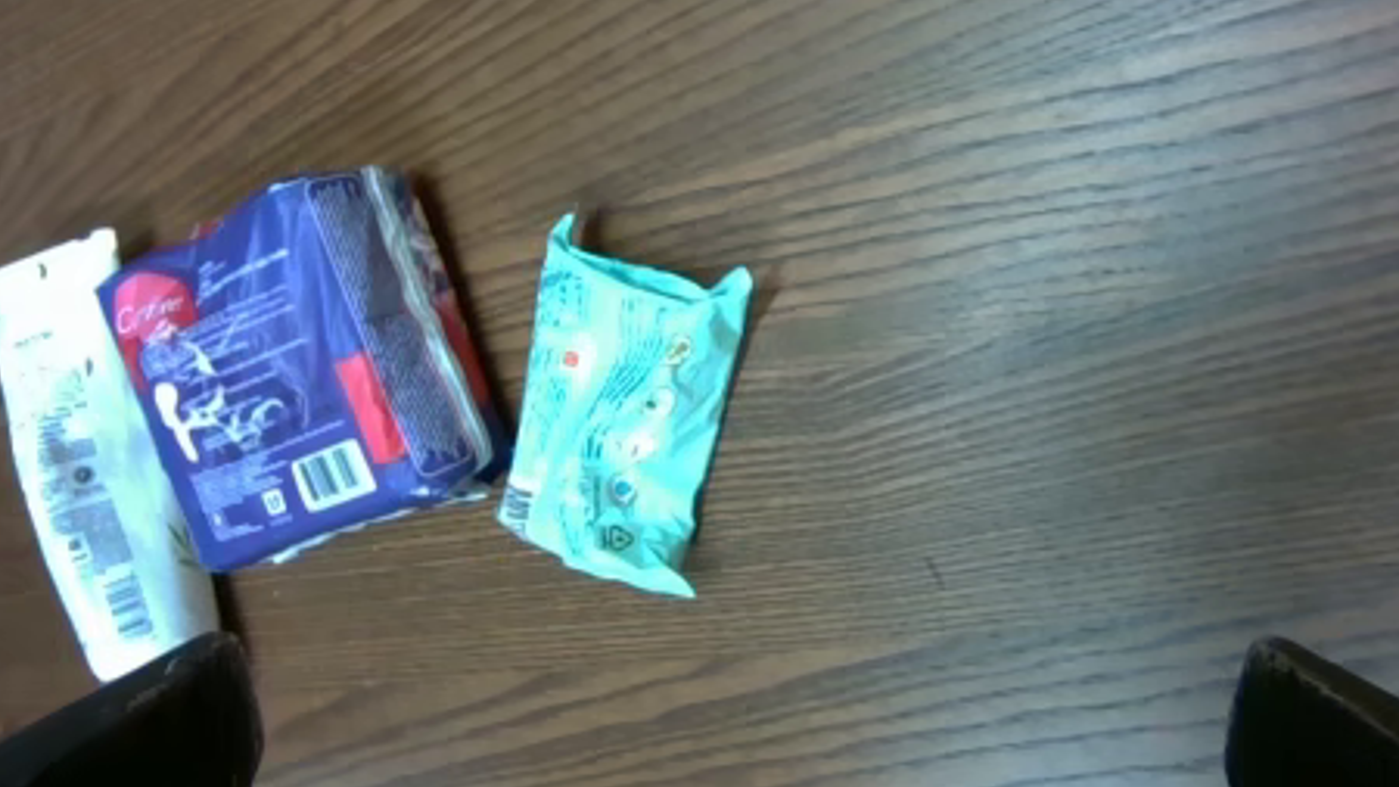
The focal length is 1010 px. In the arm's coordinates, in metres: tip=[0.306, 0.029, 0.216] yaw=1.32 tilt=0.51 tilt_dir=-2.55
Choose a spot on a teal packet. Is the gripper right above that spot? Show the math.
Teal packet: pixel (638, 331)
Going straight down, the gripper lands at: (1031, 368)
Error right in the image ≈ -0.119 m
Error up in the image ≈ 0.008 m
Image right, in the arm's axes = (cos(yaw), sin(yaw)) = (cos(1.32), sin(1.32)) = (0.248, 0.969)
Image up, in the arm's axes = (-sin(yaw), cos(yaw)) = (-0.969, 0.248)
Move = error right · image right + error up · image up = -0.119 · (0.248, 0.969) + 0.008 · (-0.969, 0.248) = (-0.037, -0.113) m
Target = tip + move = (0.306, 0.029) + (-0.037, -0.113) = (0.269, -0.084) m
Length of the move = √((-0.037)² + (-0.113)²) = 0.119 m
Lined up (within 0.02 m)? 0.119 ≥ 0.02, so no
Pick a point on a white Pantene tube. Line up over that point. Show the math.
White Pantene tube: pixel (135, 589)
Going straight down, the gripper lands at: (1031, 368)
Error right in the image ≈ -0.354 m
Error up in the image ≈ -0.110 m
Image right, in the arm's axes = (cos(yaw), sin(yaw)) = (cos(1.32), sin(1.32)) = (0.248, 0.969)
Image up, in the arm's axes = (-sin(yaw), cos(yaw)) = (-0.969, 0.248)
Move = error right · image right + error up · image up = -0.354 · (0.248, 0.969) + (-0.110) · (-0.969, 0.248) = (0.019, -0.370) m
Target = tip + move = (0.306, 0.029) + (0.019, -0.370) = (0.325, -0.341) m
Length of the move = √(0.019² + (-0.370)²) = 0.370 m
Already lined up (within 0.02 m)? 0.370 ≥ 0.02, so no
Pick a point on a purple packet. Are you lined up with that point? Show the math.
Purple packet: pixel (287, 321)
Going straight down, the gripper lands at: (1031, 368)
Error right in the image ≈ -0.237 m
Error up in the image ≈ 0.010 m
Image right, in the arm's axes = (cos(yaw), sin(yaw)) = (cos(1.32), sin(1.32)) = (0.248, 0.969)
Image up, in the arm's axes = (-sin(yaw), cos(yaw)) = (-0.969, 0.248)
Move = error right · image right + error up · image up = -0.237 · (0.248, 0.969) + 0.010 · (-0.969, 0.248) = (-0.068, -0.227) m
Target = tip + move = (0.306, 0.029) + (-0.068, -0.227) = (0.238, -0.198) m
Length of the move = √((-0.068)² + (-0.227)²) = 0.237 m
Lined up (within 0.02 m)? 0.237 ≥ 0.02, so no
